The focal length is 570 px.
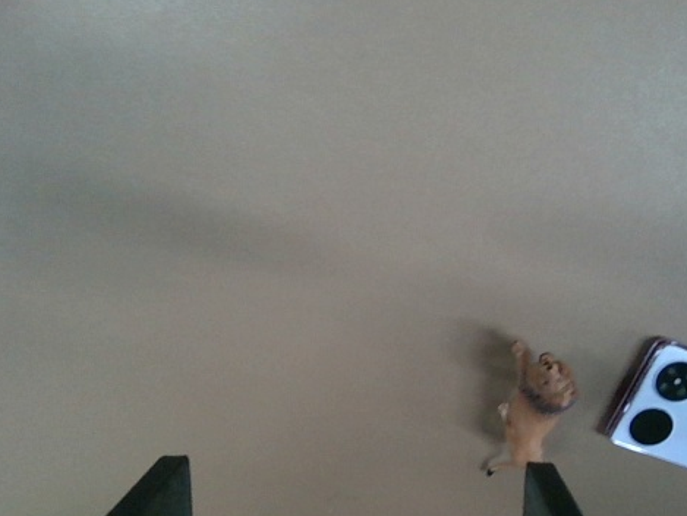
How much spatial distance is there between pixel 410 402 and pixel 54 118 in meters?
0.316

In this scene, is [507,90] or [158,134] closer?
[507,90]

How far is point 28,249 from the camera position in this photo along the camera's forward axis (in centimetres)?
42.6

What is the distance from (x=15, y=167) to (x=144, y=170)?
9.0cm

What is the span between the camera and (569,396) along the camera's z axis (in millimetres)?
330

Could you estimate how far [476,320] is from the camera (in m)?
0.400

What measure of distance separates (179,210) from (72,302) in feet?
0.367

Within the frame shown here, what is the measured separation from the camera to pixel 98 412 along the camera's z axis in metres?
0.456

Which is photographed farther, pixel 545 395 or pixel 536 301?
pixel 536 301

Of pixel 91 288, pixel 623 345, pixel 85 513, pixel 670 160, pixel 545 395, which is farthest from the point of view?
pixel 85 513

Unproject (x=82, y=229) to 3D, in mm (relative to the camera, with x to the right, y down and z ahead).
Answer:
(-182, -20, 417)

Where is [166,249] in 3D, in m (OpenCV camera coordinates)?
(-0.124, -0.005, 0.414)

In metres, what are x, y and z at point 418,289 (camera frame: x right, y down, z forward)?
(0.053, 0.022, 0.399)

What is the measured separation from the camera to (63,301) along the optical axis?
434mm

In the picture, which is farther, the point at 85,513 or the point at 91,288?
the point at 85,513

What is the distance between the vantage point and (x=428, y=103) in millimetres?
365

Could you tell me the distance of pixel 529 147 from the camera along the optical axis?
365 millimetres

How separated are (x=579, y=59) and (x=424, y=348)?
21.9 cm

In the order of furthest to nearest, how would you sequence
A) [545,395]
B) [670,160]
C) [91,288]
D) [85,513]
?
[85,513] > [91,288] > [670,160] > [545,395]

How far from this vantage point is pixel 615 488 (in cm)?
42.3

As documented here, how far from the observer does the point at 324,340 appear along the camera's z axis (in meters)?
0.418

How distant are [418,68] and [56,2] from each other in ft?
0.759

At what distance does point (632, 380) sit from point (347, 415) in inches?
8.43
